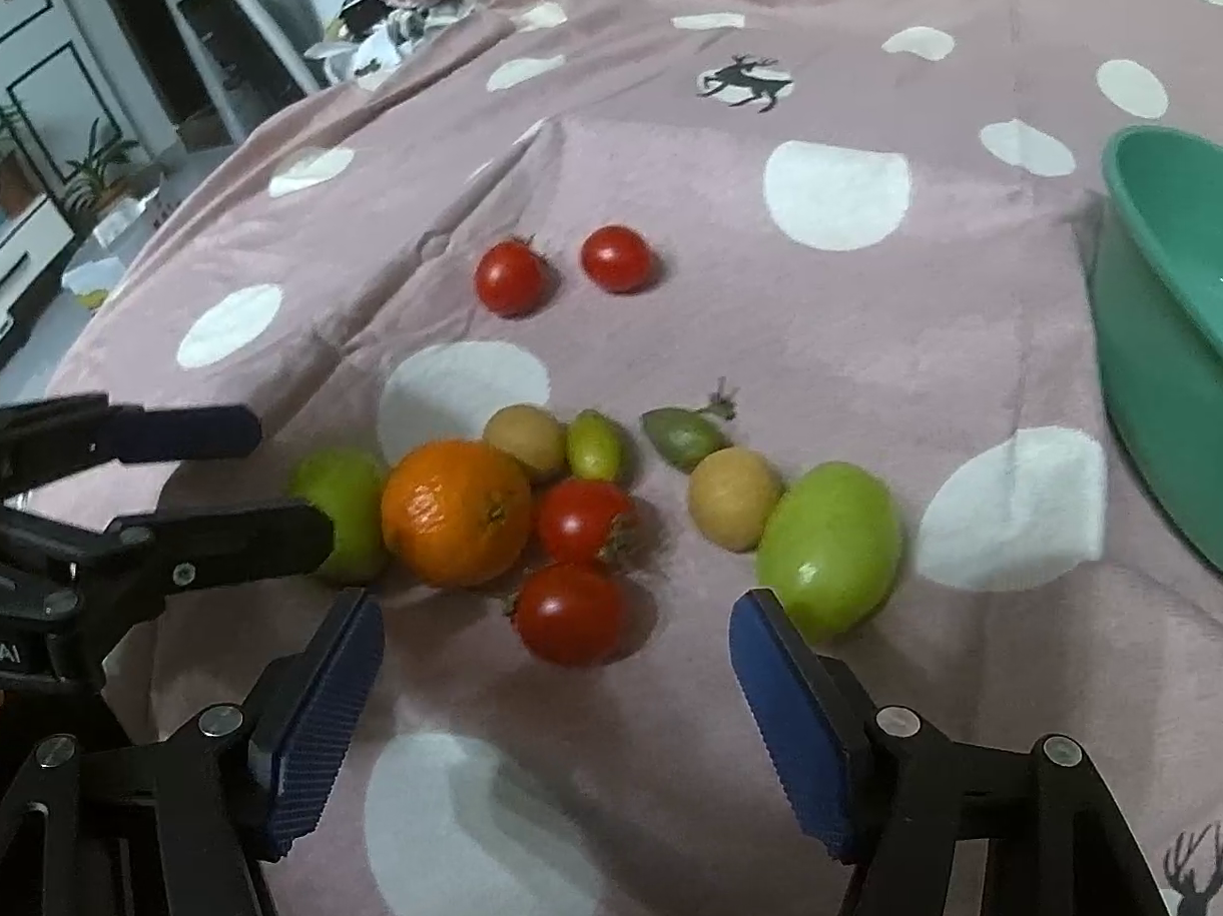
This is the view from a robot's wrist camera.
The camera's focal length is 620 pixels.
Where the glossy red tomato near 512,277 is the reference, is the large green fruit near 835,540 right or left of it in the photo?
Answer: Right.
Is the dark red tomato near 618,259 less broad than 2.2 inches?
Answer: Yes.
Compared with 3 inches, is the glossy red tomato near 512,277 wider?
Answer: No.
Going by the image alone, is the large green fruit near 835,540 on the right or the left of the dark red tomato near 618,259?
Answer: Right.
